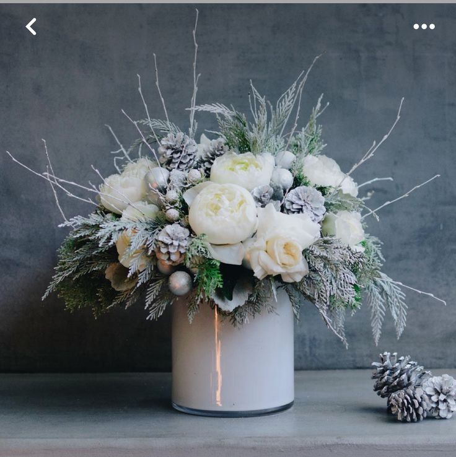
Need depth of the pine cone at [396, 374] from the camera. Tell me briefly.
119.2 cm.
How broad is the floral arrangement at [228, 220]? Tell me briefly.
Approximately 43.8 cm.
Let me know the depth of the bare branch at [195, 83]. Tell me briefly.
I'd say 116.0 cm.
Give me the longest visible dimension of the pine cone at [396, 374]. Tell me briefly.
7.1 cm end to end.
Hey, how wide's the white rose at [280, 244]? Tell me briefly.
My estimate is 8.0 cm.
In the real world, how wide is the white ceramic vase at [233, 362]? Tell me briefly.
About 14.4 cm, judging by the image.
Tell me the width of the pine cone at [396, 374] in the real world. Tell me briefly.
Somewhere near 4.6 cm.
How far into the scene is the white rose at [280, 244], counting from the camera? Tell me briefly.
106.1 cm from the camera.
